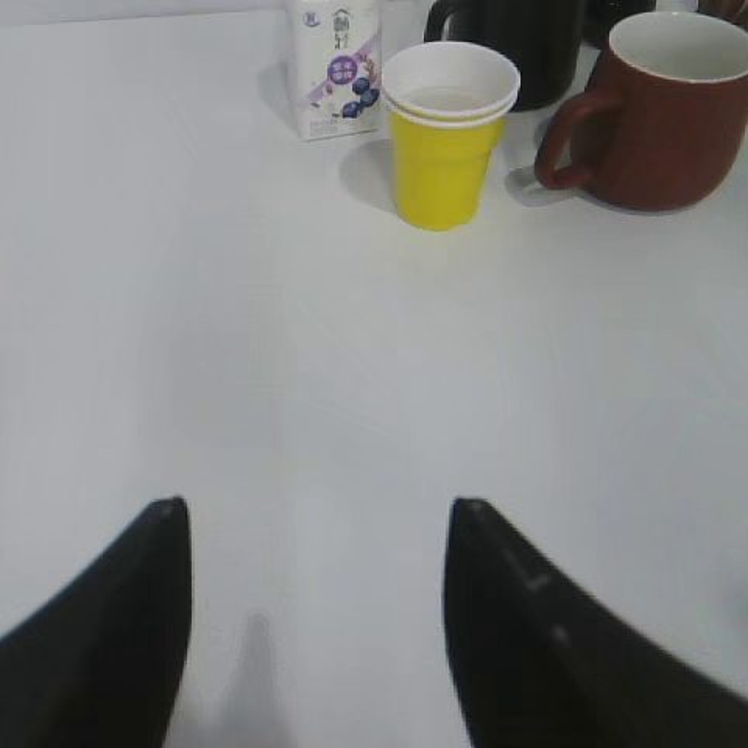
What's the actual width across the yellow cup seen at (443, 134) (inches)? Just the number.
2.2

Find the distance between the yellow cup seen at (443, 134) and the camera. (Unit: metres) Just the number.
0.390

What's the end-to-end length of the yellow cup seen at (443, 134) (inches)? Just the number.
4.0

